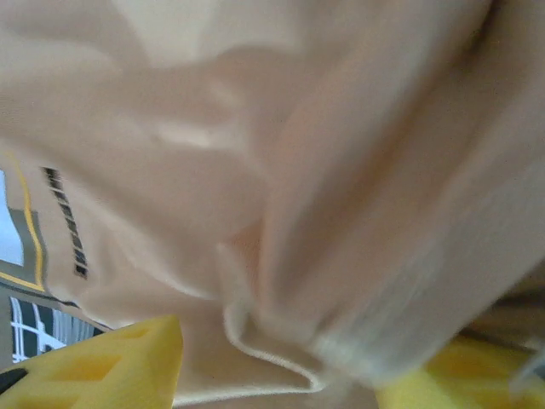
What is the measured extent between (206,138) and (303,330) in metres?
0.056

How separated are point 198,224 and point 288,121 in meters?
0.043

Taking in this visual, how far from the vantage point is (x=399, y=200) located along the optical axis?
0.066 meters

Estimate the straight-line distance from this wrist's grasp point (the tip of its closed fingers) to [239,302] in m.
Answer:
0.013

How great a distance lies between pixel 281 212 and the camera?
2.96 inches

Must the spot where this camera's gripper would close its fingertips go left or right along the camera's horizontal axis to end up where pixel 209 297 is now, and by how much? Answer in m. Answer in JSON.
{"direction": "left", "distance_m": 0.020}

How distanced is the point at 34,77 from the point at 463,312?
0.141m

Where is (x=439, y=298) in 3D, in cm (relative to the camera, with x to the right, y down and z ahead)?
(3.3, 1.8, 6.4)

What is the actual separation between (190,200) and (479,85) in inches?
3.05

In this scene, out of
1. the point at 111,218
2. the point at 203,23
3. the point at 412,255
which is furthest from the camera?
the point at 111,218

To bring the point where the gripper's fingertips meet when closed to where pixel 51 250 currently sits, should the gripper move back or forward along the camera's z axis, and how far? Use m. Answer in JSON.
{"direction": "forward", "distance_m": 0.042}

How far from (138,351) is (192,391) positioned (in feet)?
0.127

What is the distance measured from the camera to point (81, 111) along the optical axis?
10.9 centimetres

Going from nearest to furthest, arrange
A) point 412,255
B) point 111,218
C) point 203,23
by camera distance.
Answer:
point 412,255 → point 203,23 → point 111,218

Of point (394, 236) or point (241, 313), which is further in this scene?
point (241, 313)

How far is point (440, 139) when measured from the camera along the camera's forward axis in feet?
0.211

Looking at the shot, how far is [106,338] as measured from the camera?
76 mm

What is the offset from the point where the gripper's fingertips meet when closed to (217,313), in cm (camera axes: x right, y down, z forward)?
(-1.8, 0.0, 1.5)

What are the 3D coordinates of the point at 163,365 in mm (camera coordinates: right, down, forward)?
(-25, 38, 80)

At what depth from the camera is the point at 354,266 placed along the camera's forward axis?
0.069 m

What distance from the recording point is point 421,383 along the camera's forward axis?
0.062 meters

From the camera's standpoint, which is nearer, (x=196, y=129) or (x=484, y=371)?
(x=484, y=371)

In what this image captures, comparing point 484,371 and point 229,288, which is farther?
point 229,288

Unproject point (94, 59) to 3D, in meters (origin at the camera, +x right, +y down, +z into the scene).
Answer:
(-0.053, -0.045, 0.101)

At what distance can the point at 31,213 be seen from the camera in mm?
133

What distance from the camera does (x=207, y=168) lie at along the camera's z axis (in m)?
0.096
